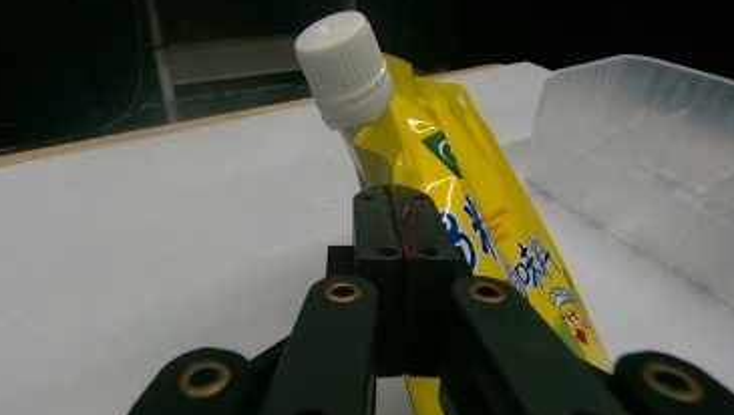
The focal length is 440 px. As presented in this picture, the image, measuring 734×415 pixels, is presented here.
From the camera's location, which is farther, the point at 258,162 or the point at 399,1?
the point at 399,1

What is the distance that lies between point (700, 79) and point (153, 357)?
457mm

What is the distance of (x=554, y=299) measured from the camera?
0.16 meters

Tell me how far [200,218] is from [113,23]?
1492 mm

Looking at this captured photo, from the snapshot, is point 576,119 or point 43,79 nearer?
point 576,119

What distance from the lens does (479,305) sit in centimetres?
6.8

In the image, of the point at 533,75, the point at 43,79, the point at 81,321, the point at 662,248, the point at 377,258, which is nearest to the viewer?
the point at 377,258

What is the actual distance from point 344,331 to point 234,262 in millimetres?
240

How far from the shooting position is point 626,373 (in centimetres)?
5.6

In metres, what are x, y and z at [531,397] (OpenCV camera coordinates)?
(0.018, 0.021, 0.050)

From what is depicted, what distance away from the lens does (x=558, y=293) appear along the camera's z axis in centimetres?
16.2

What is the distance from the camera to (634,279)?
301 millimetres

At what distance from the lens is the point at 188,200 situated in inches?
13.23

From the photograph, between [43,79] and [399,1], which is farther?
[399,1]

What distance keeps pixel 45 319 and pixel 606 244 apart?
37.1cm

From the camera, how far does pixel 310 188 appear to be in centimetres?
36.0

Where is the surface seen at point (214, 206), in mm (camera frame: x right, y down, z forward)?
(-118, -1, 332)

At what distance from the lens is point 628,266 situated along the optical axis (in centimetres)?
31.0

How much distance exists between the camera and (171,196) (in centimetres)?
33.8

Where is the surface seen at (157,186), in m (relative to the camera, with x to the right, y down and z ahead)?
(-0.171, -0.017, 0.348)

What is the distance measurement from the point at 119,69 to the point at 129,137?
136.3 centimetres

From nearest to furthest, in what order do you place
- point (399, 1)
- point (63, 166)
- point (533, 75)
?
point (63, 166) → point (533, 75) → point (399, 1)

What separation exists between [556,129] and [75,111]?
160.0 cm
